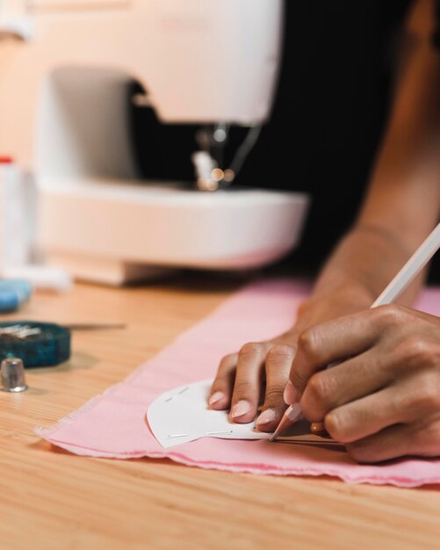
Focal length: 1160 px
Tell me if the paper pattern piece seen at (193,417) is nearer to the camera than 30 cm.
No.
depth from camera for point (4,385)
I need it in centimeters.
69.0
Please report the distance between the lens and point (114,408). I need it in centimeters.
65.2
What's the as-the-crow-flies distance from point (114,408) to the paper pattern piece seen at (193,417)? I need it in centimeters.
5.0
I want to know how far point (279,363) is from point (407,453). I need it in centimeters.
9.4
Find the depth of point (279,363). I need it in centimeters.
63.7
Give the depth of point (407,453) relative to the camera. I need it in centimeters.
57.7
